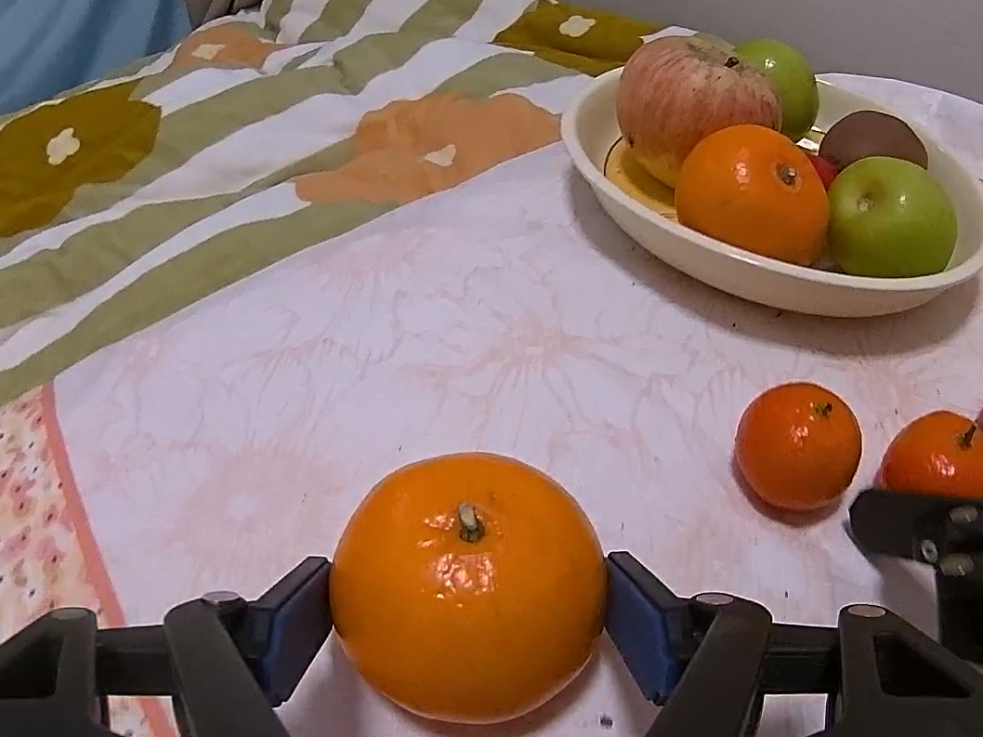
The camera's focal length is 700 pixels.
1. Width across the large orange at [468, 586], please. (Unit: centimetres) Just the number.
5.6
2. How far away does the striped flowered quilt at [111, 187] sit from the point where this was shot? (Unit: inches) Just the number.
25.9
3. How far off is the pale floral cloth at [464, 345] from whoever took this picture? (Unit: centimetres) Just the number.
23.6
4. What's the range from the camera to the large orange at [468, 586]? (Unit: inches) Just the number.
4.9
